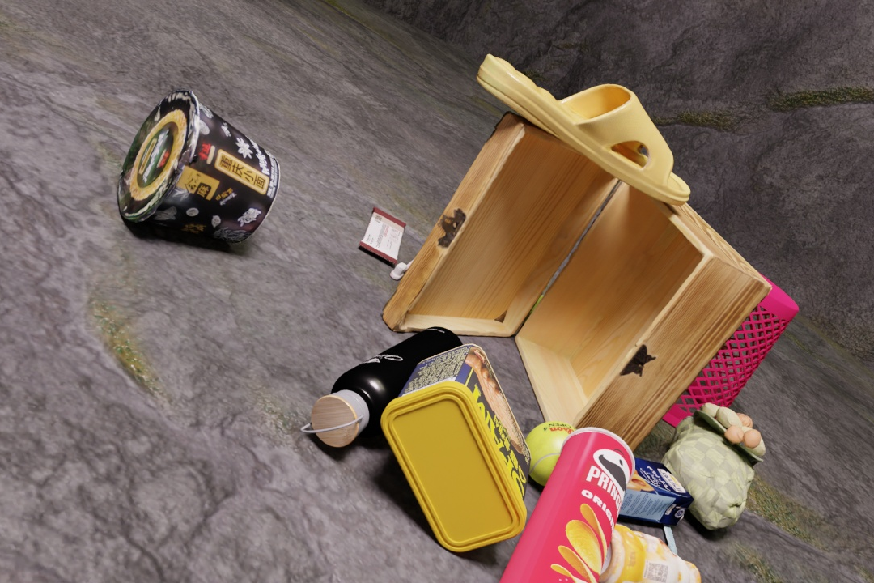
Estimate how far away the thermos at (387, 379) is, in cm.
67.3
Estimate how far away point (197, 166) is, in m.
0.692
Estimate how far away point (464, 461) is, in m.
0.576
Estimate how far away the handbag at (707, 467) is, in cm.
89.5
